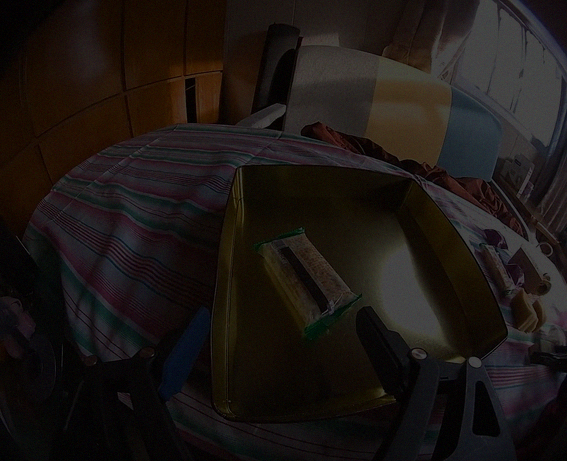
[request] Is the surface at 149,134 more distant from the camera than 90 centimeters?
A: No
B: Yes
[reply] A
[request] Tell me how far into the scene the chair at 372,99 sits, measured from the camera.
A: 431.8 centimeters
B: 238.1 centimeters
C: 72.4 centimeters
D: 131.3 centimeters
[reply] C
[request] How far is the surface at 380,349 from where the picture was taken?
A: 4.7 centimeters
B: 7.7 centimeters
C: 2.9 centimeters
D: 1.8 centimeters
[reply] B
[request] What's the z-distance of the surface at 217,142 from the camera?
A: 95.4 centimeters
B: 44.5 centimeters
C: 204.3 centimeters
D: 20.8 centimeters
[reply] B
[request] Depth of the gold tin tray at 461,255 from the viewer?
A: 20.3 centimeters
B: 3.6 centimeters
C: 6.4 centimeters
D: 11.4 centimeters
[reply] A
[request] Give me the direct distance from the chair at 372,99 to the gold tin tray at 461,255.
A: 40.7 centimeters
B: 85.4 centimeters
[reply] B
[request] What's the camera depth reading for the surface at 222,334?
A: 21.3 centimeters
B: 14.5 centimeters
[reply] B
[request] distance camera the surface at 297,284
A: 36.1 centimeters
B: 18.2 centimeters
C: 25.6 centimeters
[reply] B
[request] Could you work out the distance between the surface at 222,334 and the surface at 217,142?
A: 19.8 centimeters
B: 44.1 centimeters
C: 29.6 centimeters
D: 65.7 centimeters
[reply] B
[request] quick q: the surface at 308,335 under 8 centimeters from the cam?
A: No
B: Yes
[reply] A
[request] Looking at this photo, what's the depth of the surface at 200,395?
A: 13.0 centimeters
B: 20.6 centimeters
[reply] A
